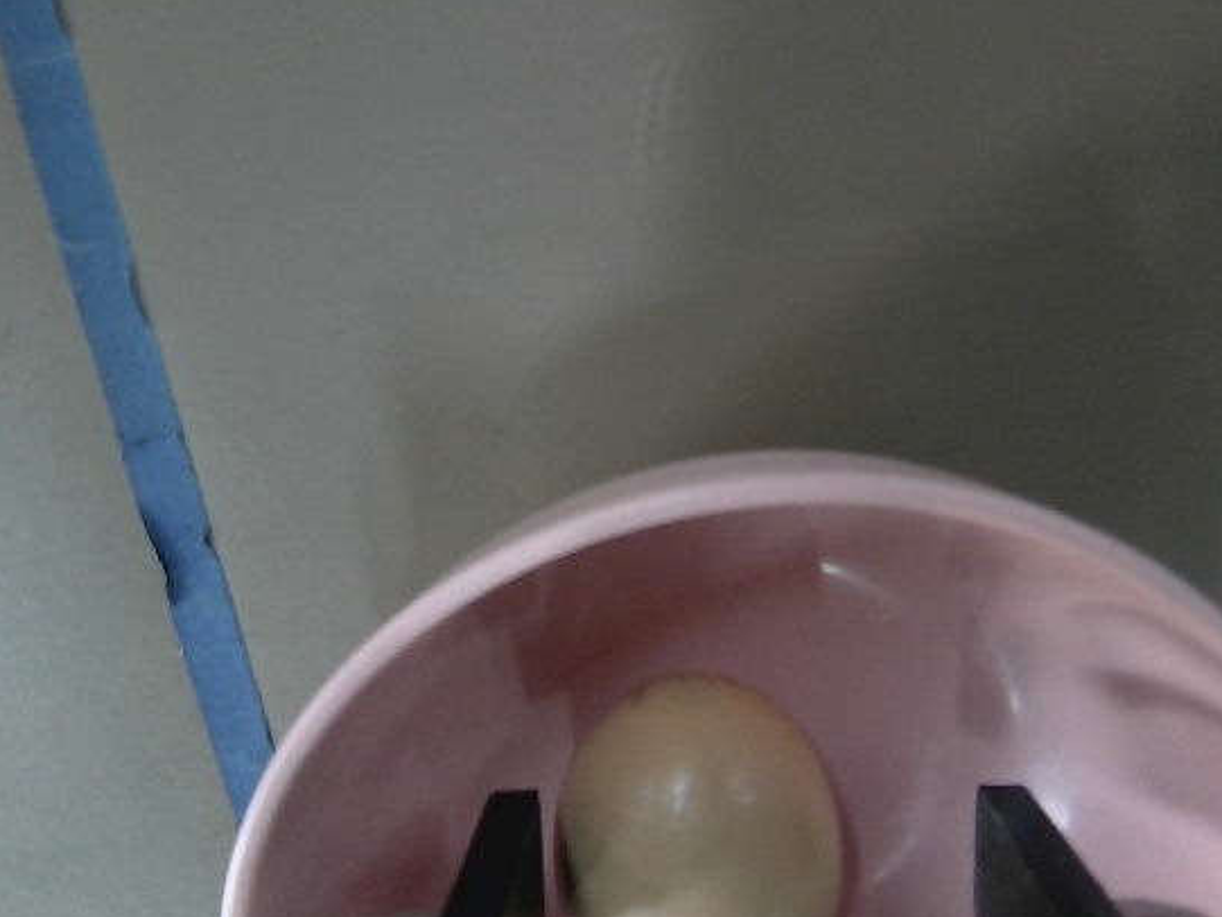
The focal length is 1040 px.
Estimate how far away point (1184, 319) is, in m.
0.156
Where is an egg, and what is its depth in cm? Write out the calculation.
Location: (699, 832)
Opposite edges: (559, 839), (841, 839)
Size in pixels = 841 - 559 = 282 px
Actual size: about 3.9 cm
Distance = focal length * actual size / size in pixels = 1040 * 3.9 / 282 = 14.4 cm
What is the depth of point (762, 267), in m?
0.150
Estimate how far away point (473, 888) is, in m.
0.124
